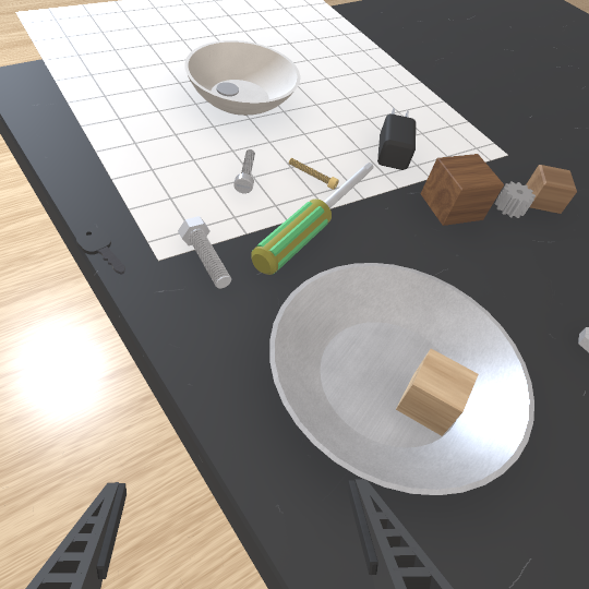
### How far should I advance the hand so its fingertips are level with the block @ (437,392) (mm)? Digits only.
133

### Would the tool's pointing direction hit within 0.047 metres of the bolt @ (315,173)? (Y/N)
N

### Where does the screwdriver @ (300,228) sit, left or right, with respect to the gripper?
right

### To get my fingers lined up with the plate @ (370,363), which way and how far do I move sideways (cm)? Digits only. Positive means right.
8.3

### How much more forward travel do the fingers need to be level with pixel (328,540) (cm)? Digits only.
8.5

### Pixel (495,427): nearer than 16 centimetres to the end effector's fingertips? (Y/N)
N

